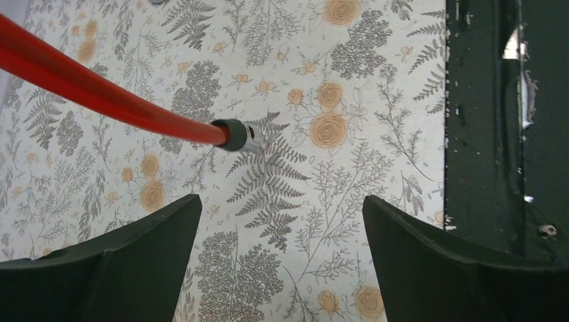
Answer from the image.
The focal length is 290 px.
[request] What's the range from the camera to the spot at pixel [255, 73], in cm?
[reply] 35.5cm
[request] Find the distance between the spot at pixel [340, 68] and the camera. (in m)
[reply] 0.321m
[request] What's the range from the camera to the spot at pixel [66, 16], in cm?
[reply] 49.9cm
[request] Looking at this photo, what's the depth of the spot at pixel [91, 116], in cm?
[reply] 43.3cm
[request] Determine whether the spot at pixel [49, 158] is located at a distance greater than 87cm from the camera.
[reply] no
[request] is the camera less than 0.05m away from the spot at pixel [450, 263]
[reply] no
